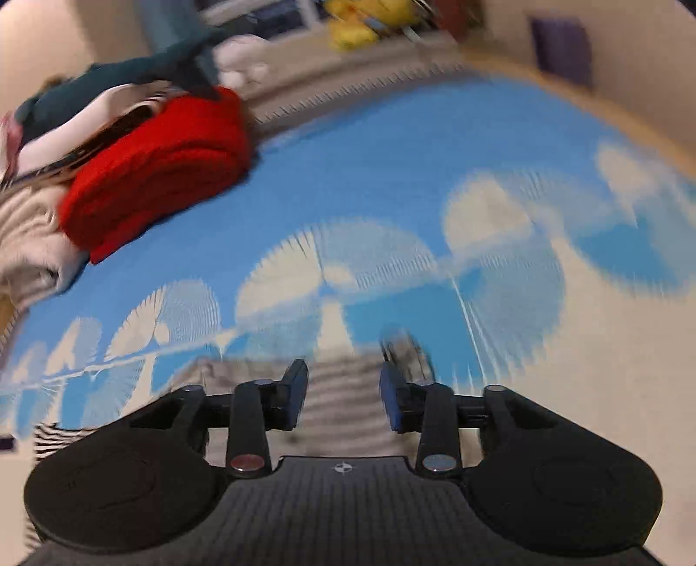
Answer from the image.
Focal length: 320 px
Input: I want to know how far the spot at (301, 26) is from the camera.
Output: 142.3 centimetres
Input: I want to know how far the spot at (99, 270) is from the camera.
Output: 72.6 centimetres
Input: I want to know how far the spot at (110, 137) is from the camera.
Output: 61.8 centimetres
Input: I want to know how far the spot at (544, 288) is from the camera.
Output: 30.4 centimetres
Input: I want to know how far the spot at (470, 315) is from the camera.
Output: 31.4 centimetres
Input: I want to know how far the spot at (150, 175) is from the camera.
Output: 61.7 centimetres
